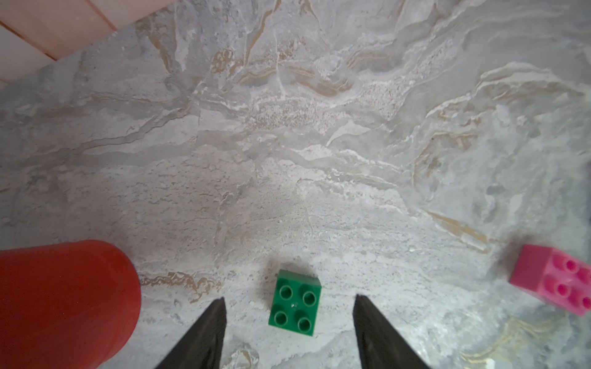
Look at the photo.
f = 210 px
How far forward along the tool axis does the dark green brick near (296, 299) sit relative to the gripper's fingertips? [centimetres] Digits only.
3.3

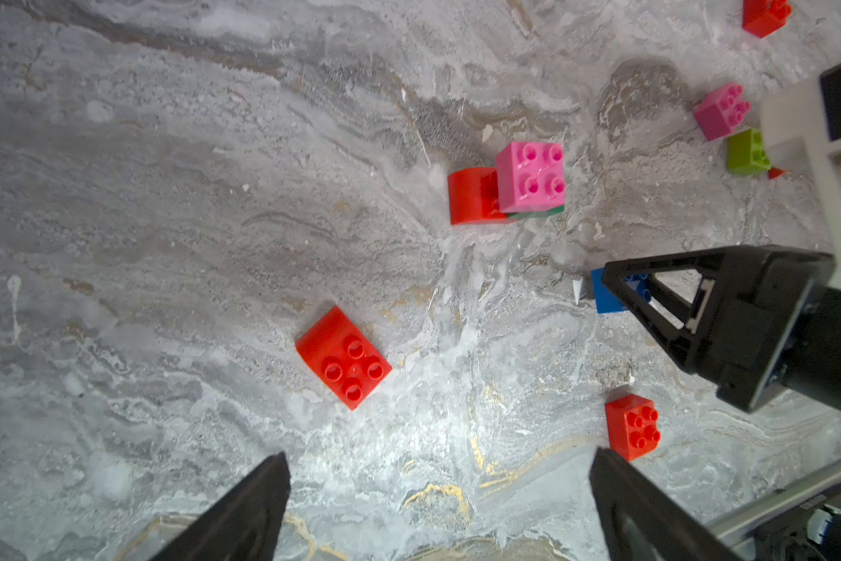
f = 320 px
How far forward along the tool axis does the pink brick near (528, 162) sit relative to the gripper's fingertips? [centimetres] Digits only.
11.2

